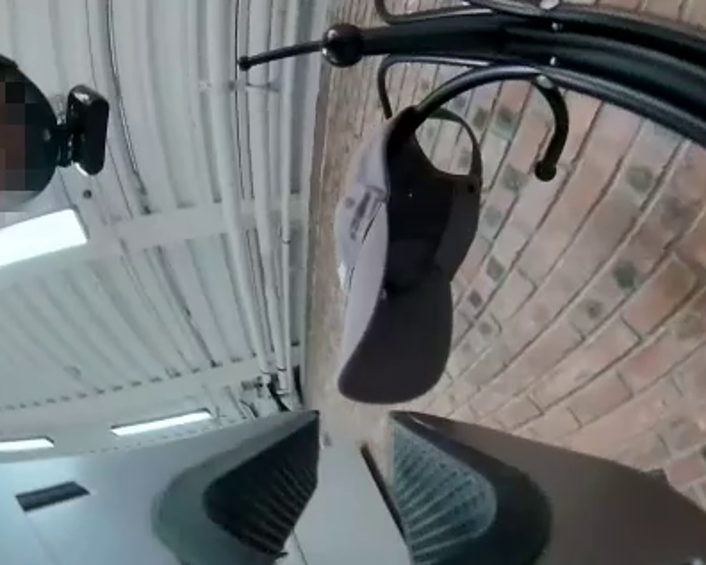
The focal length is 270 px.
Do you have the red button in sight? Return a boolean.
false

If you measured from the camera, would the cap at (400, 275) or point (166, 398) be closer?
the cap at (400, 275)

What's the depth to point (155, 236)? (Unit: millimeters)
about 1389 millimetres

Let me know the depth of point (551, 360). (Unit: millimeters)
about 417 millimetres

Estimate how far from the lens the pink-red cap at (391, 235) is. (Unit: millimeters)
can't see any pink-red cap

